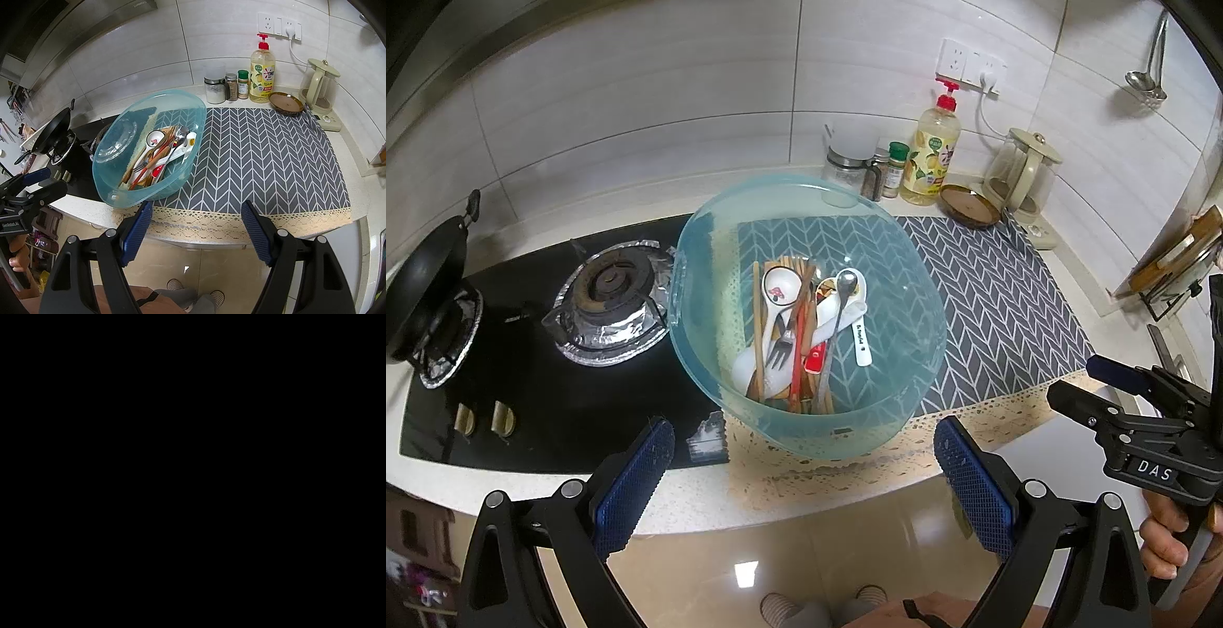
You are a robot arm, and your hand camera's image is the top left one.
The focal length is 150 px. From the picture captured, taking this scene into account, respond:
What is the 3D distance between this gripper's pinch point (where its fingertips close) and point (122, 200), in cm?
14.9

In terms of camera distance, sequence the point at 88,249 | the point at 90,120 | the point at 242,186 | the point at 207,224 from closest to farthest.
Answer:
the point at 88,249, the point at 207,224, the point at 242,186, the point at 90,120

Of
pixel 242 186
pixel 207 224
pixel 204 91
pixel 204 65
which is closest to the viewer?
pixel 207 224

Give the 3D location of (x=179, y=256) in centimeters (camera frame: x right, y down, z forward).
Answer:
(-12.1, 64.4, 90.6)

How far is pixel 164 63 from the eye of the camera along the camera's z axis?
473mm

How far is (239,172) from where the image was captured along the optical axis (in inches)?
13.31

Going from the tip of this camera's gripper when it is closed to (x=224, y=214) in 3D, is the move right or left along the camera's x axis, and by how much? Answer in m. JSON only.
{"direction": "right", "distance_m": 0.056}

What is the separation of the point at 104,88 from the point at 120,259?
2.542ft

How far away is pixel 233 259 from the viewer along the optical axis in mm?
844

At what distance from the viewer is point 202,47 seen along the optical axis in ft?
1.353

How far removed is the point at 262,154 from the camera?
356 millimetres

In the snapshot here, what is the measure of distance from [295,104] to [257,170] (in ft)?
1.135

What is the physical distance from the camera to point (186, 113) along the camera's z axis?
490 millimetres

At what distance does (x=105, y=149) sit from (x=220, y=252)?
94.3cm

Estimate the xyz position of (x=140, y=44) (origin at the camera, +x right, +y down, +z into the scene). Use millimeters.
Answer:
(-216, -461, 394)

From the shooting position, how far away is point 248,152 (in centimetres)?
36.6

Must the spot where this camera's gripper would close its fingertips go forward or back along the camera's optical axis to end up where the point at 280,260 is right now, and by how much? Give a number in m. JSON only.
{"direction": "back", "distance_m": 0.078}

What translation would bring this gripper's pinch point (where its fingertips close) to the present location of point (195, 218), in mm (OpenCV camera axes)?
(-5, 72, 157)

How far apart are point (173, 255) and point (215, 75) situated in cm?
108.5

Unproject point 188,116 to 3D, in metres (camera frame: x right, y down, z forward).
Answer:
(-0.029, -0.166, 0.484)

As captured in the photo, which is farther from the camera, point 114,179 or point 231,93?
point 231,93

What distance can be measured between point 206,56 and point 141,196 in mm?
521

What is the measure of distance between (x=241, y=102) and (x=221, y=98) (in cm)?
7.6

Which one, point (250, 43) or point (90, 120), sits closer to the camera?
point (250, 43)

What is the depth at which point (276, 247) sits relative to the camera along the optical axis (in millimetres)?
64

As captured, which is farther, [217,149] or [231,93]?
[231,93]

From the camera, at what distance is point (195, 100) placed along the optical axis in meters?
0.350
